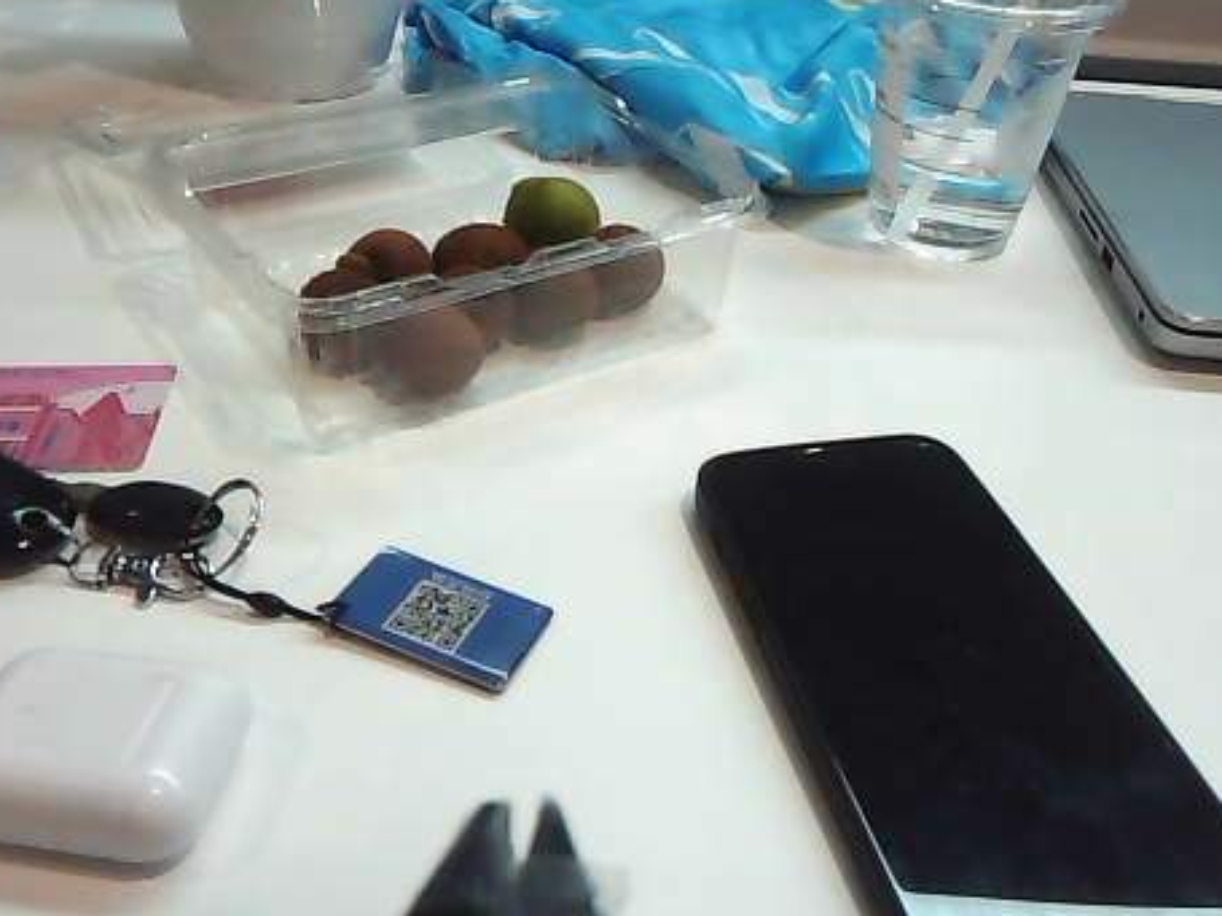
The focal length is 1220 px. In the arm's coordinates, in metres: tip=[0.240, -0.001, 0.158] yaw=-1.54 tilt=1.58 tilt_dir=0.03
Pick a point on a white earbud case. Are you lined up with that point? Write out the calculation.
White earbud case: at (92, 753)
Going straight down, the gripper lands: below the image
Offset right in the image ≈ -0.094 m
Offset up in the image ≈ 0.111 m
Image right, in the arm's axes = (cos(yaw), sin(yaw)) = (cos(-1.54), sin(-1.54)) = (0.031, -1.000)
Image up, in the arm's axes = (-sin(yaw), cos(yaw)) = (1.000, 0.031)
Move = offset right × image right + offset up × image up = -0.094 × (0.031, -1.000) + 0.111 × (1.000, 0.031) = (0.108, 0.097) m
Goal = tip + move = (0.240, -0.001) + (0.108, 0.097) = (0.348, 0.096) m
Length of the move = √(0.108² + 0.097²) = 0.145 m
Lined up (within 0.02 m)? 0.145 ≥ 0.02, so no
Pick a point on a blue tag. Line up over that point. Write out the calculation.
Blue tag: at (441, 616)
Going straight down, the gripper lands: below the image
Offset right in the image ≈ -0.034 m
Offset up in the image ≈ 0.171 m
Image right, in the arm's axes = (cos(yaw), sin(yaw)) = (cos(-1.54), sin(-1.54)) = (0.031, -1.000)
Image up, in the arm's axes = (-sin(yaw), cos(yaw)) = (1.000, 0.031)
Move = offset right × image right + offset up × image up = -0.034 × (0.031, -1.000) + 0.171 × (1.000, 0.031) = (0.170, 0.039) m
Goal = tip + move = (0.240, -0.001) + (0.170, 0.039) = (0.410, 0.038) m
Length of the move = √(0.170² + 0.039²) = 0.174 m
Lined up to begin with (within 0.02 m)? 0.174 ≥ 0.02, so no
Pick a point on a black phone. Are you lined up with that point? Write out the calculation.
Black phone: at (978, 697)
Going straight down, the gripper lands: below the image
Offset right in the image ≈ 0.094 m
Offset up in the image ≈ 0.147 m
Image right, in the arm's axes = (cos(yaw), sin(yaw)) = (cos(-1.54), sin(-1.54)) = (0.031, -1.000)
Image up, in the arm's axes = (-sin(yaw), cos(yaw)) = (1.000, 0.031)
Move = offset right × image right + offset up × image up = 0.094 × (0.031, -1.000) + 0.147 × (1.000, 0.031) = (0.150, -0.089) m
Goal = tip + move = (0.240, -0.001) + (0.150, -0.089) = (0.390, -0.090) m
Length of the move = √(0.150² + (-0.089)²) = 0.174 m
Lined up (within 0.02 m)? 0.174 ≥ 0.02, so no
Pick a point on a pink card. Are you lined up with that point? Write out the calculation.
Pink card: at (12, 415)
Going straight down, the gripper lands: below the image
Offset right in the image ≈ -0.172 m
Offset up in the image ≈ 0.247 m
Image right, in the arm's axes = (cos(yaw), sin(yaw)) = (cos(-1.54), sin(-1.54)) = (0.031, -1.000)
Image up, in the arm's axes = (-sin(yaw), cos(yaw)) = (1.000, 0.031)
Move = offset right × image right + offset up × image up = -0.172 × (0.031, -1.000) + 0.247 × (1.000, 0.031) = (0.242, 0.180) m
Goal = tip + move = (0.240, -0.001) + (0.242, 0.180) = (0.482, 0.179) m
Length of the move = √(0.242² + 0.180²) = 0.302 m
Lined up (within 0.02 m)? 0.302 ≥ 0.02, so no
